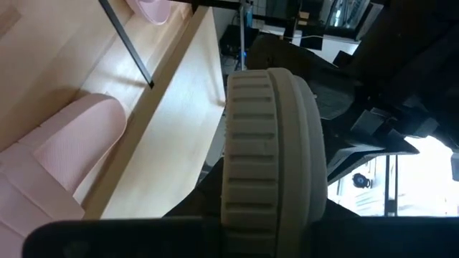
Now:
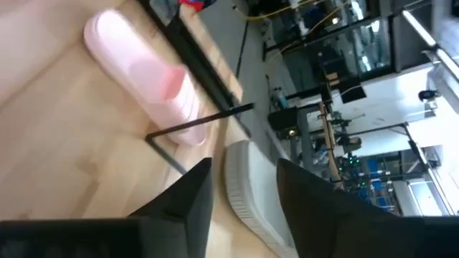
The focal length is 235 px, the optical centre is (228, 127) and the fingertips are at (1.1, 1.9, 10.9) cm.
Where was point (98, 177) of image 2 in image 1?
[21, 7]
